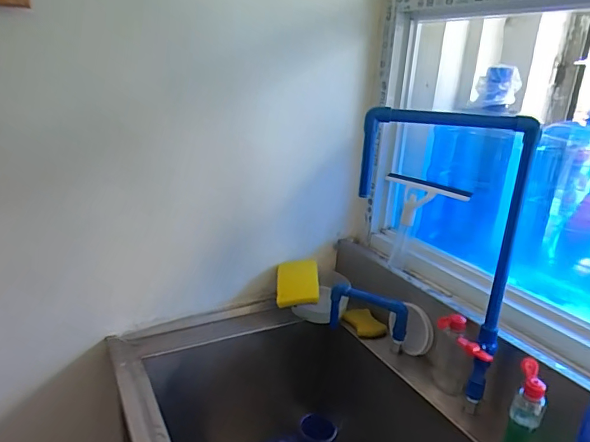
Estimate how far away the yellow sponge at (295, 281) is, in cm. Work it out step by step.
Opposite edges: (297, 260), (297, 305)
Actual size ≈ 10.8 cm
Size in pixels = 305 − 260 = 45 px
Focal length ≈ 450 px
Depth = focal length × actual size / size in pixels = 450 × 10.8 / 45 = 108.0 cm
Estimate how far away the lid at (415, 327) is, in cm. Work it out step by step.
Opposite edges: (411, 303), (411, 355)
Actual size ≈ 11.3 cm
Size in pixels = 355 − 303 = 52 px
Depth = focal length × actual size / size in pixels = 450 × 11.3 / 52 = 97.8 cm
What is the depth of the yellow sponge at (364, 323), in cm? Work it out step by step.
Opposite edges: (349, 310), (379, 337)
Actual size ≈ 9.9 cm
Size in pixels = √((379 − 349)² + (337 − 310)²) = 40 px
Depth = focal length × actual size / size in pixels = 450 × 9.9 / 40 = 111.4 cm
